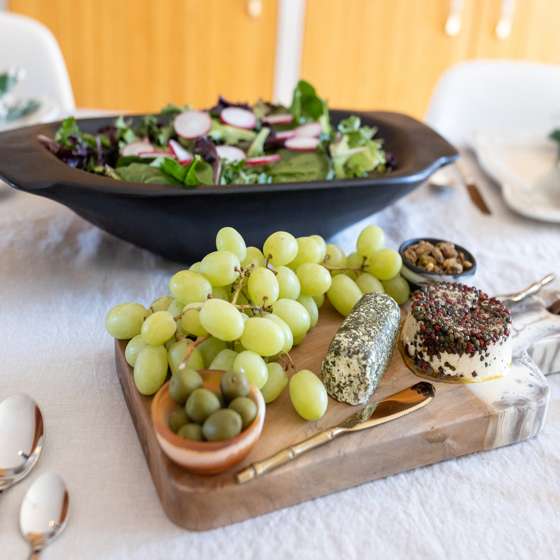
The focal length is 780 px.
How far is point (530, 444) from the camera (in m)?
0.542
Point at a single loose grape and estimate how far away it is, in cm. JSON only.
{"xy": [150, 369], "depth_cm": 51.0}
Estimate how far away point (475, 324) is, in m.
0.561
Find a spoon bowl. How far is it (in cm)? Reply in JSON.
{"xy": [44, 510], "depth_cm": 46.1}
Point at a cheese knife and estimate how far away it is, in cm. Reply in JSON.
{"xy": [348, 425], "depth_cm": 50.3}
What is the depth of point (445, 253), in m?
0.684
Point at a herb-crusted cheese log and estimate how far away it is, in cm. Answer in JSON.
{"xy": [361, 349], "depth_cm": 51.6}
